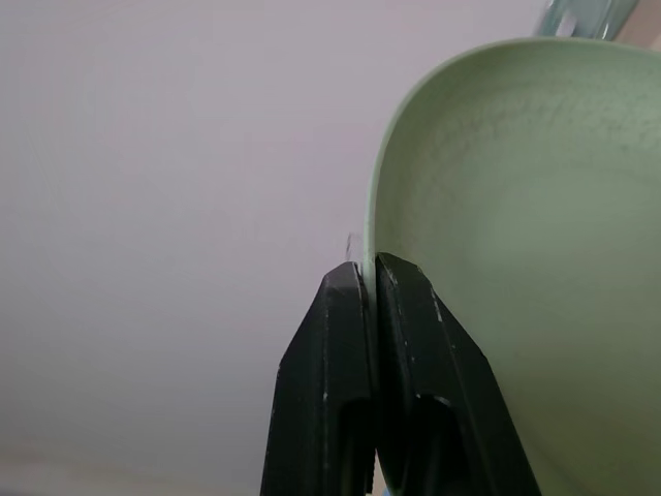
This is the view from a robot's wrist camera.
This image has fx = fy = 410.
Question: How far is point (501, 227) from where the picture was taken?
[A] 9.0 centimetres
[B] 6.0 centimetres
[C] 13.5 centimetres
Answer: C

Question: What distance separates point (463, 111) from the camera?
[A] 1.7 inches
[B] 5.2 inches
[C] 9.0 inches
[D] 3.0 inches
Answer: B

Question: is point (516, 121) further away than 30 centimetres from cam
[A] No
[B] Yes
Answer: A

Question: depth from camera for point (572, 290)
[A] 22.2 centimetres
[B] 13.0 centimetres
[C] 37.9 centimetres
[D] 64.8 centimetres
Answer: B

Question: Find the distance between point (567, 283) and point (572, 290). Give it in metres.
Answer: 0.003 metres

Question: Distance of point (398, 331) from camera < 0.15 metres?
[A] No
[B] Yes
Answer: B

